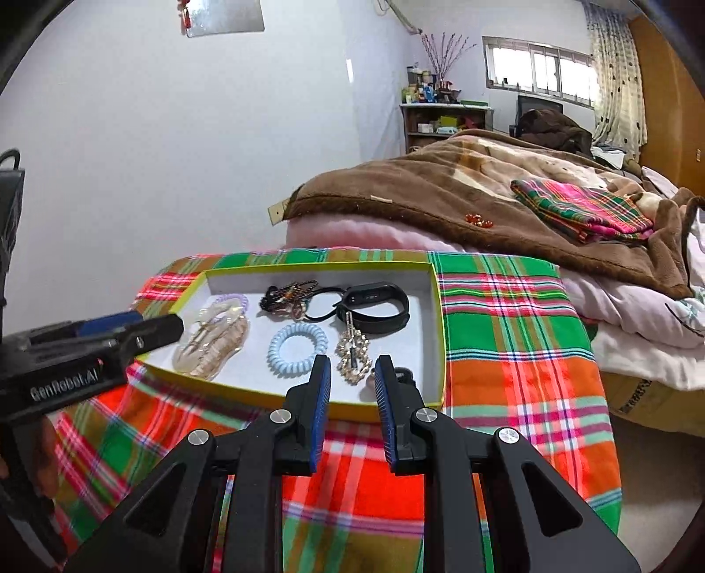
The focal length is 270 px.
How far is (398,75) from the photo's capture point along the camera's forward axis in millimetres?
1659

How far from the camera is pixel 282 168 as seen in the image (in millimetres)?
1148

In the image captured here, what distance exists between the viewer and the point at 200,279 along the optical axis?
1.011 feet

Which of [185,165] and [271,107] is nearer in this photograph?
[185,165]

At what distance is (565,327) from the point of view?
0.203m

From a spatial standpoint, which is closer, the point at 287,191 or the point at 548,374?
the point at 548,374

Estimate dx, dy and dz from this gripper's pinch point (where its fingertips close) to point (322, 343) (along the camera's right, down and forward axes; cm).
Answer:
(-2.5, 0.3, 9.7)

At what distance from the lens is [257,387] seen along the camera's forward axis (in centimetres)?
20.8

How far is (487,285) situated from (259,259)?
0.298 meters

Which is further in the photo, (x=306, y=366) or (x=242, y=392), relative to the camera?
(x=306, y=366)

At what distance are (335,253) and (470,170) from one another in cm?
50.6

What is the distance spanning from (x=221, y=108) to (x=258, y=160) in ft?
0.996

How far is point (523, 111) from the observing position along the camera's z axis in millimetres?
1520

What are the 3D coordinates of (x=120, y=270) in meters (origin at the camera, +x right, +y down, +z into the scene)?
(-0.779, -0.088, 0.673)

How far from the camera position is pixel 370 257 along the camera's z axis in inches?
12.98

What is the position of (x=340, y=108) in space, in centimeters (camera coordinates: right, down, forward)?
(-5.6, -110.0, 131.3)

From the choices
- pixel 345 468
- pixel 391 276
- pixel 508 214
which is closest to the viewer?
pixel 345 468

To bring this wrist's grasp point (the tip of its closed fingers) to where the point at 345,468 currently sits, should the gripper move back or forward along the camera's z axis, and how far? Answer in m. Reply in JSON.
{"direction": "forward", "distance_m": 0.023}

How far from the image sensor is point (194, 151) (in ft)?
2.535

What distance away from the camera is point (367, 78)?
1396 millimetres

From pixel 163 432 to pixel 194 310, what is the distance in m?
0.160

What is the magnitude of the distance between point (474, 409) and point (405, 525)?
95 mm

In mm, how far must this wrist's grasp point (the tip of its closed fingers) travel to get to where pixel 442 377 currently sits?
72

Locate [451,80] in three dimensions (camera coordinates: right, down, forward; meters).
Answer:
(0.908, -1.930, 1.727)

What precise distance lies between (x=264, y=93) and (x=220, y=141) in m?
0.318

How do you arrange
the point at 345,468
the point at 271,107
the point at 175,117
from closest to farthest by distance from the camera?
the point at 345,468 → the point at 175,117 → the point at 271,107

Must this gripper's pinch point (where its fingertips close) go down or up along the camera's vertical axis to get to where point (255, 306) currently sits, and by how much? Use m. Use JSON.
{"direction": "up", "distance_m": 0.025}
